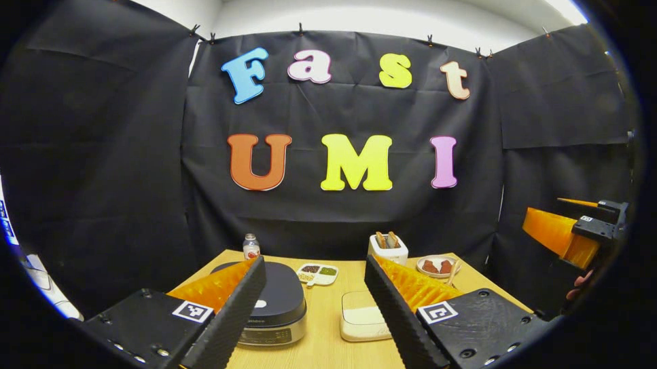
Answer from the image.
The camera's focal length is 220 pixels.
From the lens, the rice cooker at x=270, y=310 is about 329 millimetres away.
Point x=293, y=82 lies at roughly 904 millimetres from the camera.
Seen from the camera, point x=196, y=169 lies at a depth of 901 millimetres.
